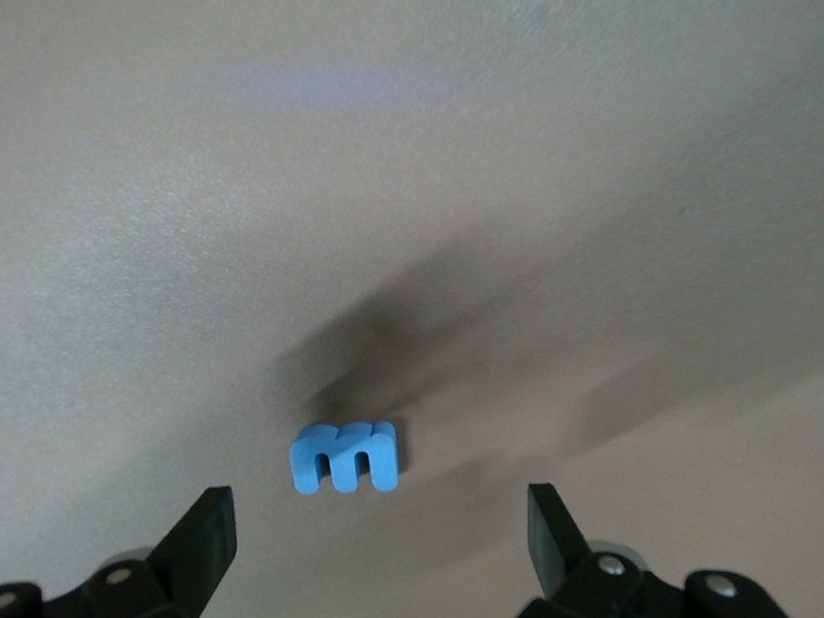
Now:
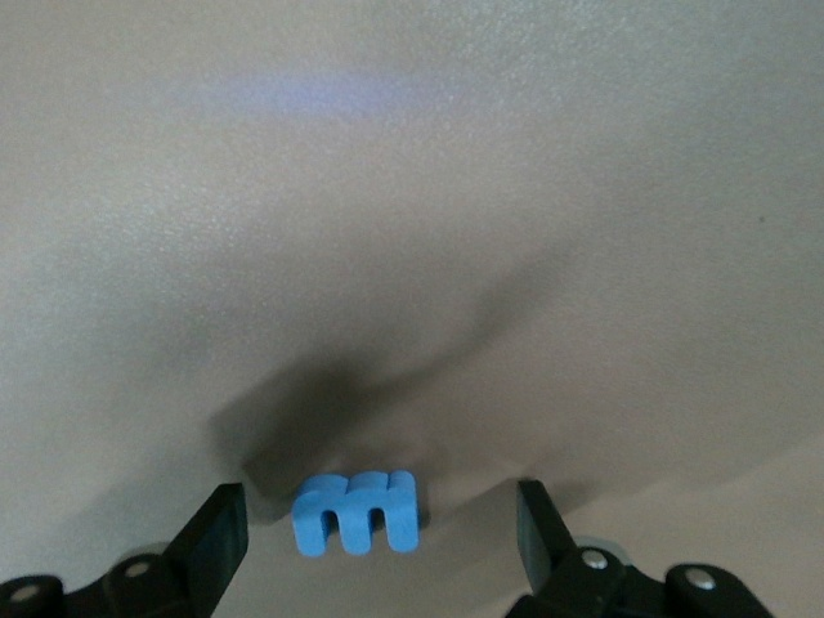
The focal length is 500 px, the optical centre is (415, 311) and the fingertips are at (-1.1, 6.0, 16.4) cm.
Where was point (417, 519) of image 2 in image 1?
[397, 463]
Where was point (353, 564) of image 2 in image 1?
[342, 500]
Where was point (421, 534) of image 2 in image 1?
[401, 476]
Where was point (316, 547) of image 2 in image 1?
[311, 486]
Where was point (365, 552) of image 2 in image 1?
[352, 491]
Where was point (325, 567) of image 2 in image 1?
[319, 502]
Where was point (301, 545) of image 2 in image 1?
[298, 484]
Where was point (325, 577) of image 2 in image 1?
[319, 511]
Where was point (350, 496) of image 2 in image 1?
[339, 441]
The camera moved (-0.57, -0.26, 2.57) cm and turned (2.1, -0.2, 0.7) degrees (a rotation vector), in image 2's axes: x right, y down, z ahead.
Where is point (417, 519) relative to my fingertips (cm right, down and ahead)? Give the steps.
Same point in image 1: (397, 463)
Lens distortion: small
Corrected for the turn = (397, 463) rotated by (-2.1, 0.2, -0.7) degrees = (401, 483)
Disparity in y = 483 − 519 = -36 px
Pixels from centre = 483 − 311 = 172 px
Depth = (focal length × move down − pixels from centre × move ahead) ÷ disparity = (500 × (-0.26) − 172 × 2.57) ÷ (-36) = (-130 − 442.04) ÷ (-36) = -572.04 ÷ (-36) = 15.9 cm
Right of the camera = (x − centre x) × depth ÷ focal length = (417 − 415) × 15.9 ÷ 500 = 0.1 cm
Down from the camera = (y − centre y) × depth ÷ focal length = (519 − 311) × 15.9 ÷ 500 = 6.6 cm
From the fingertips = (right, down, depth) − fingertips = (0.1, 6.6, 15.9) − (-1.1, 6.0, 16.4) = (1.2, 0.6, -0.5) cm
Between the fingers? yes
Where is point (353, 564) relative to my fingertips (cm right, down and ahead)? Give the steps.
Same point in image 1: (342, 500)
Lens distortion: small
Corrected for the turn = (342, 500) rotated by (-2.1, 0.2, -0.7) degrees = (345, 522)
Disparity in y = 522 − 564 = -42 px
Pixels from centre = 522 − 311 = 211 px
Depth = (focal length × move down − pixels from centre × move ahead) ÷ disparity = (500 × (-0.26) − 211 × 2.57) ÷ (-42) = (-130 − 542.27) ÷ (-42) = -672.27 ÷ (-42) = 16.0 cm
Right of the camera = (x − centre x) × depth ÷ focal length = (353 − 415) × 16.0 ÷ 500 = -2.0 cm
Down from the camera = (y − centre y) × depth ÷ focal length = (564 − 311) × 16.0 ÷ 500 = 8.1 cm
From the fingertips = (right, down, depth) − fingertips = (-2.0, 8.1, 16.0) − (-1.1, 6.0, 16.4) = (-0.9, 2.1, -0.4) cm
Between the fingers? no
